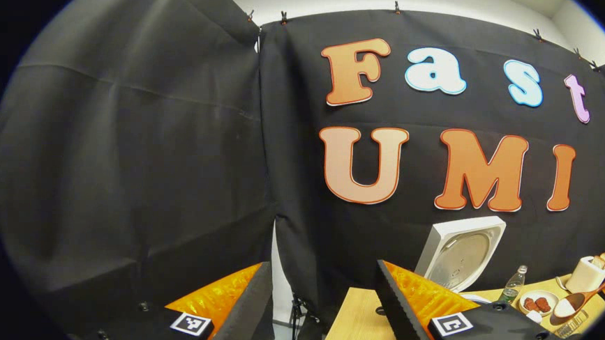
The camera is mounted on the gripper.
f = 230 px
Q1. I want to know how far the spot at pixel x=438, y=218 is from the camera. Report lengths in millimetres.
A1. Roughly 665 millimetres from the viewpoint.

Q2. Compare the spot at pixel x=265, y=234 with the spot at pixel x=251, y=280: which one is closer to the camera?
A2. The spot at pixel x=251, y=280, it seems.

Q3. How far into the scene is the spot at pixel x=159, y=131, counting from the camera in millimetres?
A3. Its depth is about 430 millimetres.

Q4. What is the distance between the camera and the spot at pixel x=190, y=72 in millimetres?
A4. Approximately 529 millimetres.

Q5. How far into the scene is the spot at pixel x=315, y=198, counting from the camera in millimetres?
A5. Around 939 millimetres.

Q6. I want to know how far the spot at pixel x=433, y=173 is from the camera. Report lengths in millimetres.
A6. Around 667 millimetres.

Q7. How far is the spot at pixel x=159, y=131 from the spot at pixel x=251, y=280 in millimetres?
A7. Best guess: 465 millimetres.

